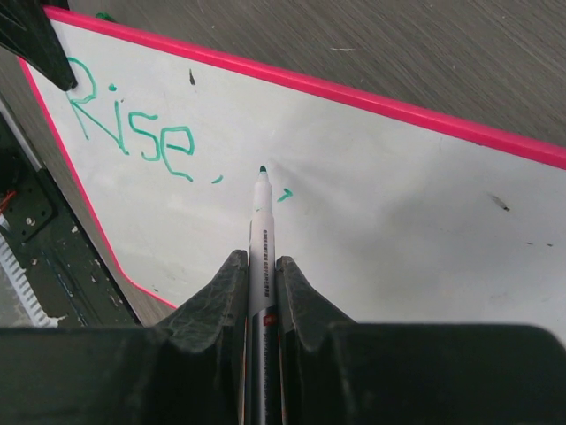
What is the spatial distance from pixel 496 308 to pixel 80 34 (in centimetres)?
25.7

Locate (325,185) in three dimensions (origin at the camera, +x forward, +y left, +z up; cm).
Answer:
(19.0, -2.1, 1.3)

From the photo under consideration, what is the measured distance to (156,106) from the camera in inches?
8.29

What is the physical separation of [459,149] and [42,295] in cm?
52.0

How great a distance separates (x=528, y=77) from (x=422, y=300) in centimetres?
27.5

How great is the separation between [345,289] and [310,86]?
0.131 meters

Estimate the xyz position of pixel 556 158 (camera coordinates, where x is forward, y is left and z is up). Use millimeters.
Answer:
(133, -93, 18)

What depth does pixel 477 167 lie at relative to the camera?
148mm

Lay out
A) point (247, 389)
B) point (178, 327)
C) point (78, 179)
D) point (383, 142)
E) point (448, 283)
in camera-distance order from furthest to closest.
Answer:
point (78, 179) → point (448, 283) → point (383, 142) → point (247, 389) → point (178, 327)

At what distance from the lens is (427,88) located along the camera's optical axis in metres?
0.385

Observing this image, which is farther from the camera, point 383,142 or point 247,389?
point 383,142

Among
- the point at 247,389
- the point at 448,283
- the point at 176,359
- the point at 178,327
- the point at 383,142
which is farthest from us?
the point at 448,283

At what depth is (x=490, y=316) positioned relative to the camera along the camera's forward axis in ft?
0.646

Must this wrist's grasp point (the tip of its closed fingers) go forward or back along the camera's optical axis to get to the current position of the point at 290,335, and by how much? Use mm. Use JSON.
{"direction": "back", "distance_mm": 74}

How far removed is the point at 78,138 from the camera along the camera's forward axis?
273mm

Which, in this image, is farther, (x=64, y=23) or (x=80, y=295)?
(x=80, y=295)

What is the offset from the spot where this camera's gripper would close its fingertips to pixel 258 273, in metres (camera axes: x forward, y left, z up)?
(-0.021, 0.000, 0.000)

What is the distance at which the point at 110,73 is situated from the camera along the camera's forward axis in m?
0.211

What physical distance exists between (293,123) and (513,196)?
9.4 centimetres

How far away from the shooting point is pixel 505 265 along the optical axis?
172 mm

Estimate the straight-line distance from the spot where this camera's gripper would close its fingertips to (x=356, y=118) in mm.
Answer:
70

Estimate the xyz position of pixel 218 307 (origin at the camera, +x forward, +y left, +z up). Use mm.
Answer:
(92, 16, -23)

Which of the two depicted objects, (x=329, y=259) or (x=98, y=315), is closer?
(x=329, y=259)

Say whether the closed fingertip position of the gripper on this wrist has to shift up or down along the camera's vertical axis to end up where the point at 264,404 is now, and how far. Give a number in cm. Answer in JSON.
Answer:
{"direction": "down", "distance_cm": 2.6}

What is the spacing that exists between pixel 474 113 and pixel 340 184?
25.4 centimetres

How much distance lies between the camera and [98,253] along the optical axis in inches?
18.48

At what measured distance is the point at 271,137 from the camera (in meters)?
0.186
